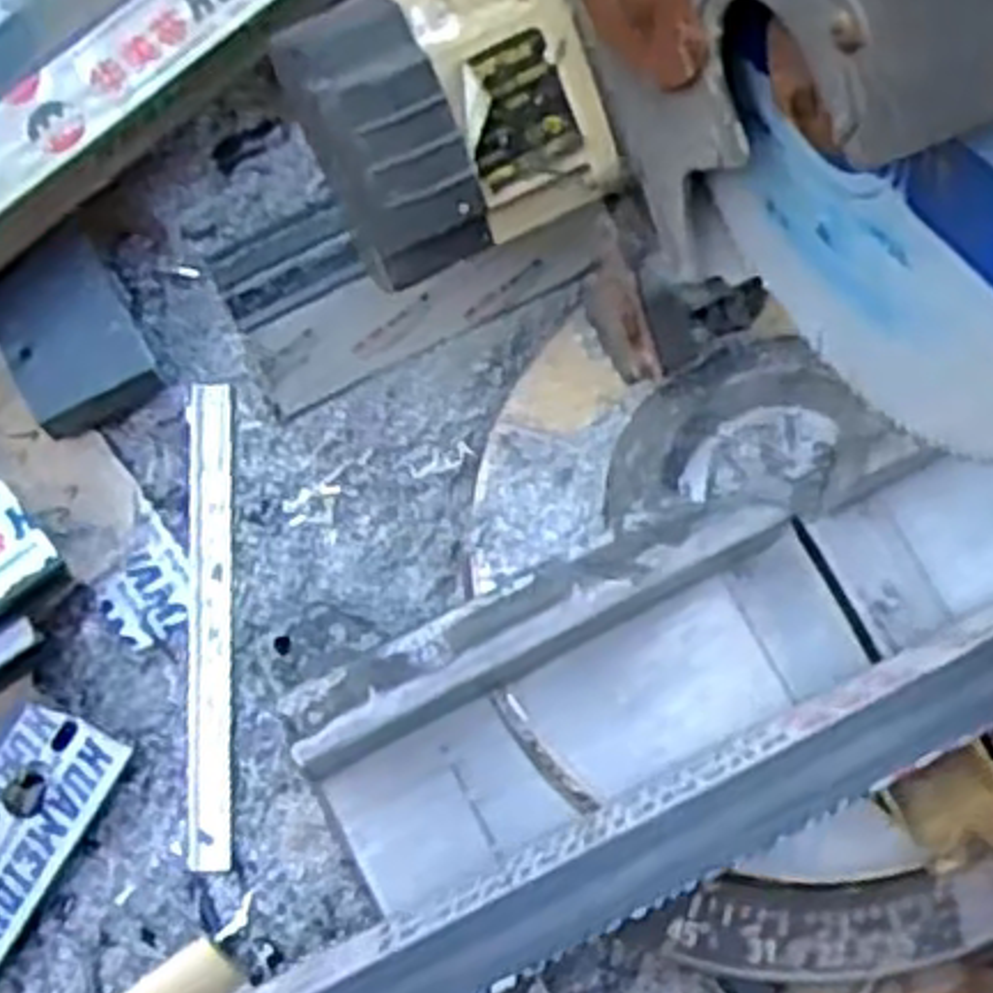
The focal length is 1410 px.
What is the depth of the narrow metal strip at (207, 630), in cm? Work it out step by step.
Endpoints: (210, 385), (207, 875)
Physical size ≈ 23.9 cm
Apparent size = √((210 − 207)² + (875 − 385)²) = 490 px
Distance = focal length × physical size / apparent size = 1410 × 23.9 / 490 = 68.8 cm
